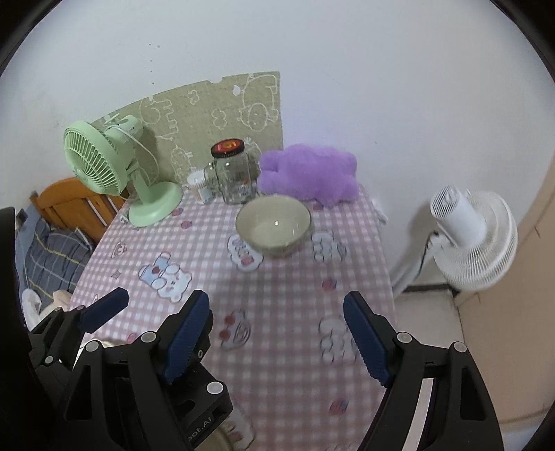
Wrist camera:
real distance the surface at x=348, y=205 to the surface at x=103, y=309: 48.0 cm
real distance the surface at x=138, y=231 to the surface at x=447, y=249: 82.5 cm
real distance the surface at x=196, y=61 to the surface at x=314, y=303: 54.4 cm
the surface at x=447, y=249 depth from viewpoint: 44.4 cm
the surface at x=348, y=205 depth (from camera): 46.8 cm
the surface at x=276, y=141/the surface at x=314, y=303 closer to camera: The surface at x=314, y=303
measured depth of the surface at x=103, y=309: 11.8 cm
